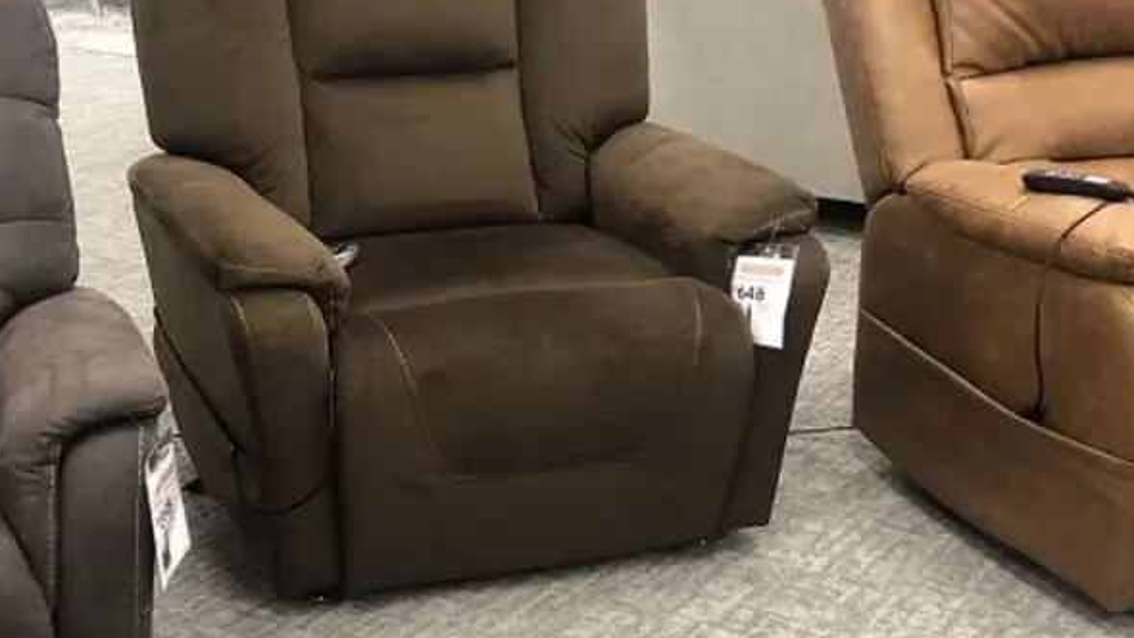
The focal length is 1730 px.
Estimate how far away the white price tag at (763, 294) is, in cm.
270.1
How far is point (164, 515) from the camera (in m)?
1.996
